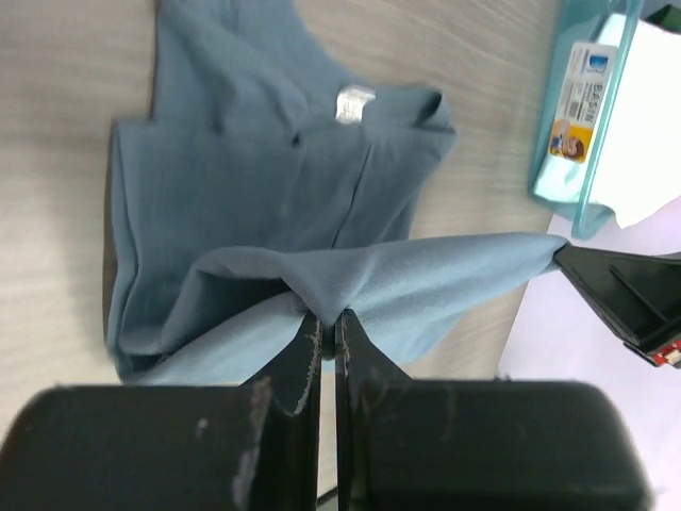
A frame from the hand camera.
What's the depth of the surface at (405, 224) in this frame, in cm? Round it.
Somewhere near 38 cm.
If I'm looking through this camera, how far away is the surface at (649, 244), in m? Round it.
That's 0.62 m.
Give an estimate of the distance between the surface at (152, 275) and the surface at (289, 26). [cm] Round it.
Approximately 17 cm.
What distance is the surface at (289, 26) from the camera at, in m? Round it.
Somewhere near 0.25 m.
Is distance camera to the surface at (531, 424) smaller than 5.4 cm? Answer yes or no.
yes
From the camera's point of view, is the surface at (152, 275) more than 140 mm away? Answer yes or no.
yes
